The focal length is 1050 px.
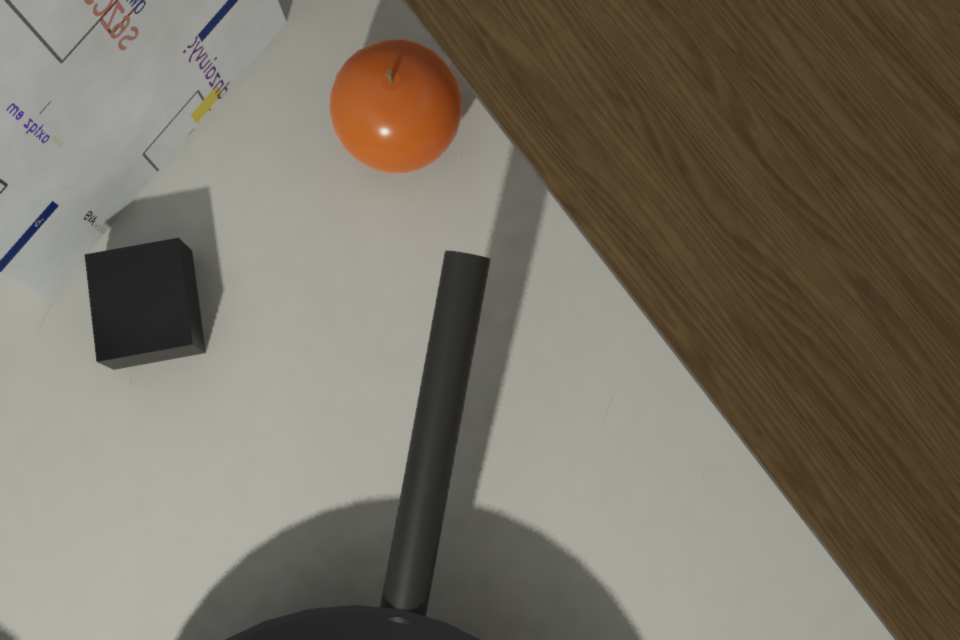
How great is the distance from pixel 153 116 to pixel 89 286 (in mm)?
92

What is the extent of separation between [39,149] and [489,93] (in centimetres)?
101.1

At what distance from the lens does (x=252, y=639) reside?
18.94 inches

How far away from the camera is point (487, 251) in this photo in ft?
1.84

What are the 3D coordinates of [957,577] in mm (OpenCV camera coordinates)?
(588, 317, 1293)

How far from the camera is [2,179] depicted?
1.498ft

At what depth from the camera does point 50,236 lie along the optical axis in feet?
1.70

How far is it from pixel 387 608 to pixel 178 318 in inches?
7.04

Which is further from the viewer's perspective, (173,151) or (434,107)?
(173,151)

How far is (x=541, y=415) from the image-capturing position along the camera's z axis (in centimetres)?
54.3

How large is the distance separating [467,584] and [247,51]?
30.7 centimetres

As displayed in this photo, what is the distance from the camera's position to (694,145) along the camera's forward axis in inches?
55.52

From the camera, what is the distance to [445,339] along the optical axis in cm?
48.2

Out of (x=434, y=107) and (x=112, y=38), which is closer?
(x=112, y=38)

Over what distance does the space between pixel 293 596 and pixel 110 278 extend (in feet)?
0.61

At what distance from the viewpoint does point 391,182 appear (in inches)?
22.41

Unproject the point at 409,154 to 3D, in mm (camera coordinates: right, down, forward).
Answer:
(-35, -83, 526)

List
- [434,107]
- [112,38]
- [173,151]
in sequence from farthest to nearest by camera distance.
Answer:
[173,151] → [434,107] → [112,38]

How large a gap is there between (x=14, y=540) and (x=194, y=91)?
0.812ft

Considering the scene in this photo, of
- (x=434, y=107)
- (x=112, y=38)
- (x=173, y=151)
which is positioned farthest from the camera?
(x=173, y=151)

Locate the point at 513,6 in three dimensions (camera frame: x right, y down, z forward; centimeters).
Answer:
(4.6, -43.4, 145.3)

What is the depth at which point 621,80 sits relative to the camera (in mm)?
1430

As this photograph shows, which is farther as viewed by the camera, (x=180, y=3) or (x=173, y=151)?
(x=173, y=151)
